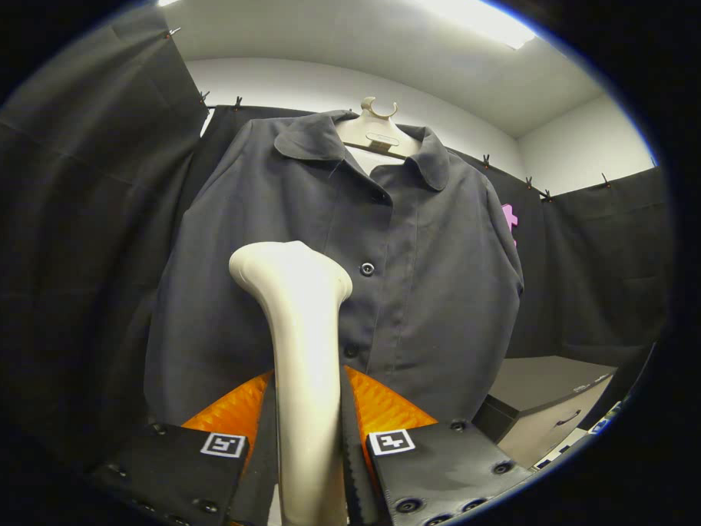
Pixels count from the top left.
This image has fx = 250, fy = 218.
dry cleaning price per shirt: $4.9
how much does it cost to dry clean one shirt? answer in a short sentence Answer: it costs $4.9 per shirt.
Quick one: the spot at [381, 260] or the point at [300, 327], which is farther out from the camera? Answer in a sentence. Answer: For the point at [300, 327] versus the spot at [381, 260], the deeper object is the spot at [381, 260].
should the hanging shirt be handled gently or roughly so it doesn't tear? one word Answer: gently
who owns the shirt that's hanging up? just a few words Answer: can't tell from the photo
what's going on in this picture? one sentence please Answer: a gripper with orange pads is holding a smooth off-white object in front of a dark buttoned shirt on a hanger, with black curtains around the room.
